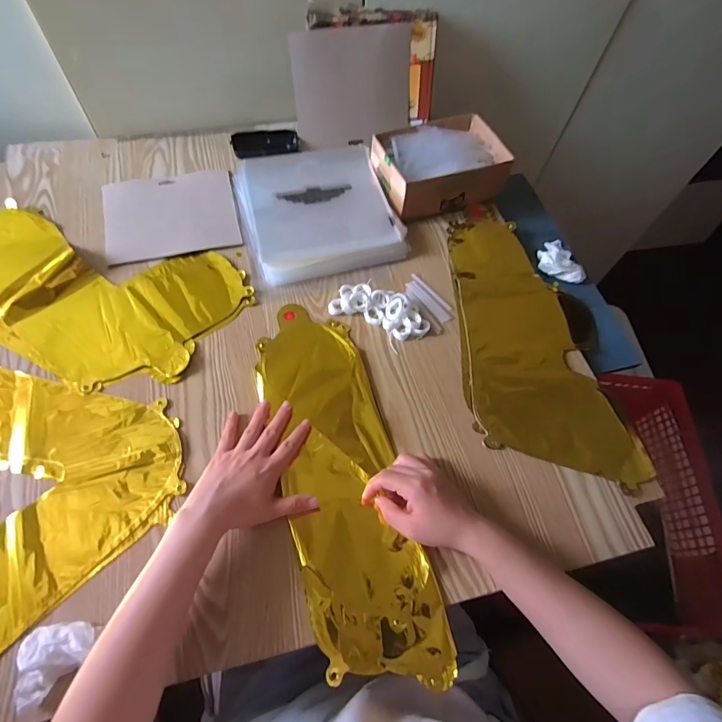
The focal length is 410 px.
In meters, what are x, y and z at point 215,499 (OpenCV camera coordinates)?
(-0.140, 0.133, 0.375)

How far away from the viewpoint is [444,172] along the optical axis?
623 mm

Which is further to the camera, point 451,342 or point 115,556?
point 451,342

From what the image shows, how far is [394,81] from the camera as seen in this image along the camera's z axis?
0.71 m

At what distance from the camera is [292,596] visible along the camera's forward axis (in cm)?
38.8

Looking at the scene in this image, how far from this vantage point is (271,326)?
545 millimetres

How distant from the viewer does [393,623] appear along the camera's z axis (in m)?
0.38

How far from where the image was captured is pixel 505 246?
0.64 metres

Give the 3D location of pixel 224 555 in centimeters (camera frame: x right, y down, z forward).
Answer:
(-14.1, 20.1, 40.2)

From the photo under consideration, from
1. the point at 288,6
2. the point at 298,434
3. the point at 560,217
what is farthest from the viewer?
the point at 560,217

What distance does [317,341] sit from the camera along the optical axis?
0.53 m

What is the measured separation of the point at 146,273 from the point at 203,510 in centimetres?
37.4

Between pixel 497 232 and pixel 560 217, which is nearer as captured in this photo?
pixel 497 232

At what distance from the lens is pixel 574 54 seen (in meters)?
0.84

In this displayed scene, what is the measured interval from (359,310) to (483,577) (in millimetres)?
350

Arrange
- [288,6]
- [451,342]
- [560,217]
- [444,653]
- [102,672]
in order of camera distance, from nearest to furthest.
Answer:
[102,672] < [444,653] < [451,342] < [288,6] < [560,217]

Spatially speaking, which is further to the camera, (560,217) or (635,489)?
(560,217)

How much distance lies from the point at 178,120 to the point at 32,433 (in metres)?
0.58

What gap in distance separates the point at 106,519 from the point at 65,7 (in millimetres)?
686

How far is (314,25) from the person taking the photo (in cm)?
64.6

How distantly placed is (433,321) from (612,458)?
10.90 inches

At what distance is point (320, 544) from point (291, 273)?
36.3 centimetres

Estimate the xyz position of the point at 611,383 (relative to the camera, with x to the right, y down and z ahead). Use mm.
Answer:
(548, 53, 914)
